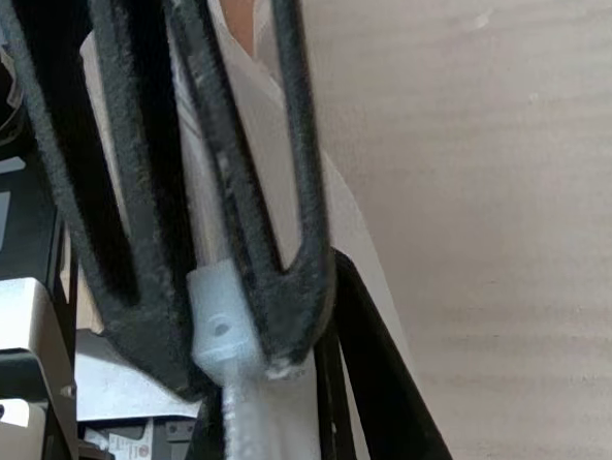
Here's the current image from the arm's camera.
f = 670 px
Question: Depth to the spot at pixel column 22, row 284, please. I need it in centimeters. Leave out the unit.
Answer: 44.7

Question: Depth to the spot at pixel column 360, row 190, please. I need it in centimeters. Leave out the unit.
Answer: 22.9

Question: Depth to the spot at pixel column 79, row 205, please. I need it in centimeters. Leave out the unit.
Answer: 7.8

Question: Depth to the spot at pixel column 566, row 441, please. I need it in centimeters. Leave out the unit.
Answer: 17.8

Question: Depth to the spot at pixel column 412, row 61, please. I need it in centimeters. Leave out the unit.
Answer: 24.5

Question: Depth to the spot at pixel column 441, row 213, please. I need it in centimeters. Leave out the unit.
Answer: 21.7

